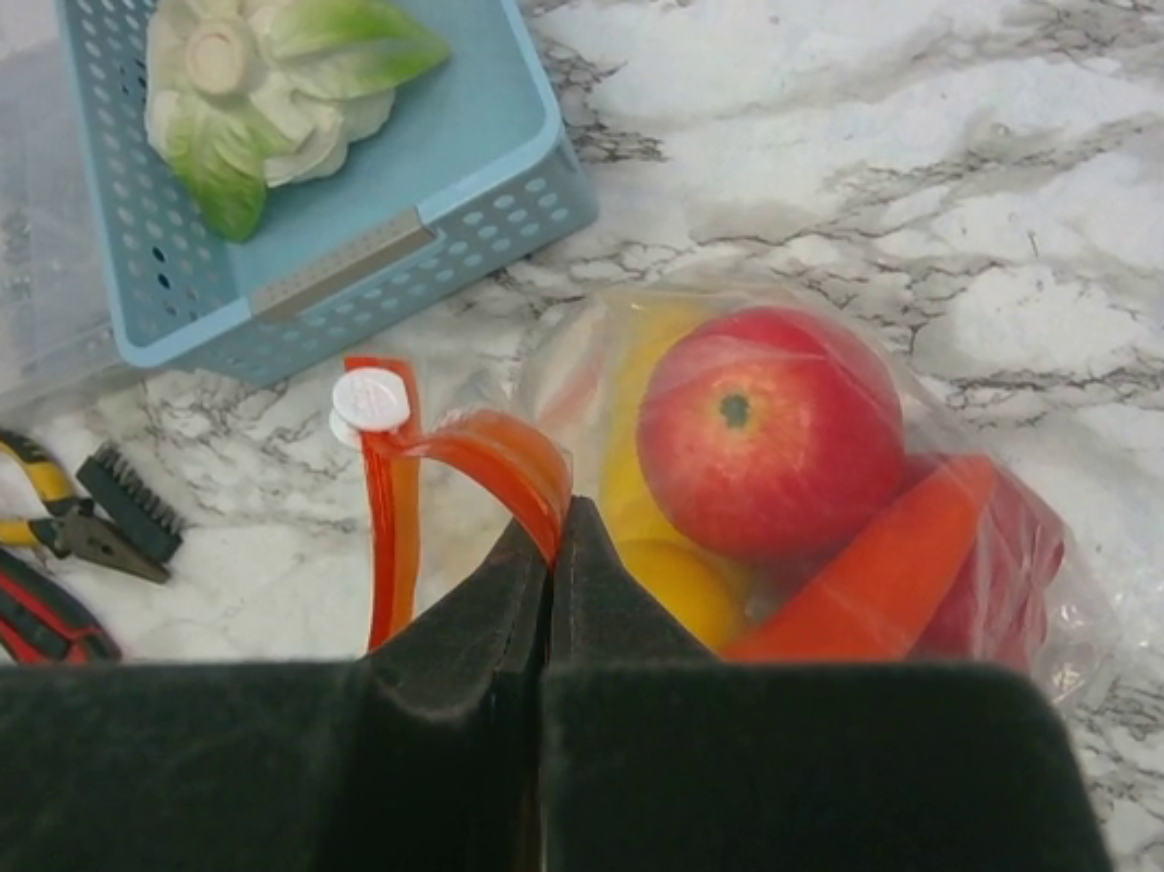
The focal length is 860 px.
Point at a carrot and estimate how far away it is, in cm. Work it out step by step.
Position in the image: (868, 607)
Edges: (848, 547), (923, 632)
Apparent span = sqrt((923 - 848)**2 + (632 - 547)**2) = 113 px
Actual span ~ 3.1 cm
Distance = focal length * actual span / apparent span = 860 * 3.1 / 113 = 23.6 cm
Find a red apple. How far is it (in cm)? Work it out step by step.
Position in the image: (772, 445)
Edges: (637, 434), (901, 434)
Apparent span = 901 - 637 = 264 px
Actual span ~ 8.1 cm
Distance = focal length * actual span / apparent span = 860 * 8.1 / 264 = 26.4 cm
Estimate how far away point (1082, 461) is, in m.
0.313
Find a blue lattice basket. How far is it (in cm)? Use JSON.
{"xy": [471, 182], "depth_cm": 32.1}
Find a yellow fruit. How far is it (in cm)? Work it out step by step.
Position in the image: (685, 585)
Edges: (643, 541), (737, 635)
Apparent span = sqrt((737 - 643)**2 + (635 - 541)**2) = 133 px
Actual span ~ 4.0 cm
Distance = focal length * actual span / apparent span = 860 * 4.0 / 133 = 25.9 cm
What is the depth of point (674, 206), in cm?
38.6
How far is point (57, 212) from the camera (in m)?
0.461
